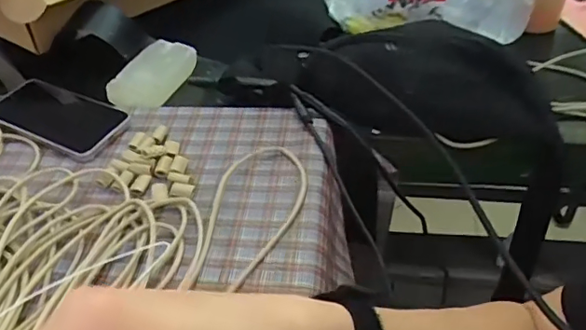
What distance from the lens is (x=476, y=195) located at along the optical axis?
22.84 inches

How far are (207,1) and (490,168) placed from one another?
0.501 m

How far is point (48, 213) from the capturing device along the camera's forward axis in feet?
1.458

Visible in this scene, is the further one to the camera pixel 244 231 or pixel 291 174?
pixel 291 174

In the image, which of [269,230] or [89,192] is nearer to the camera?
[269,230]

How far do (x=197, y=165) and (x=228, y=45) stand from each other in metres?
0.466

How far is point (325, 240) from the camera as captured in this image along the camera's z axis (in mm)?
421

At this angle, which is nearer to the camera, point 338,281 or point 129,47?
point 338,281

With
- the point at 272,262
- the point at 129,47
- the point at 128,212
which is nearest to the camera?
the point at 272,262

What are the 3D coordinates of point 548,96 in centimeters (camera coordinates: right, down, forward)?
(27.6, -7.4, 58.3)

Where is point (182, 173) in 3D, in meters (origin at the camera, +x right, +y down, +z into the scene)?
(-0.100, 0.008, 0.472)

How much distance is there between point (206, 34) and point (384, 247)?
49.1 centimetres

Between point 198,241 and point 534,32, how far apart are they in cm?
54.0

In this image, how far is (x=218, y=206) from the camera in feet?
1.458

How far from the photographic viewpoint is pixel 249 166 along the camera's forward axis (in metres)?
0.482

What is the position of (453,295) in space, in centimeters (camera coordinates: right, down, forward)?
(22.8, 18.6, 76.2)

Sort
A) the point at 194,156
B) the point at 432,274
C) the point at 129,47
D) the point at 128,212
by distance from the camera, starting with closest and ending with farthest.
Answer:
the point at 128,212
the point at 194,156
the point at 129,47
the point at 432,274

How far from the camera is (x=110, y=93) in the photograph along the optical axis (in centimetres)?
61.6

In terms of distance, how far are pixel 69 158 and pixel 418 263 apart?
0.518m

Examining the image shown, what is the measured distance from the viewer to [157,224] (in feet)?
1.398

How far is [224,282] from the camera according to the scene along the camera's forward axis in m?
0.394

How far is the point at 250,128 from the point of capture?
52.6 centimetres

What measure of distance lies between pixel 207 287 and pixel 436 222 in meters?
0.504
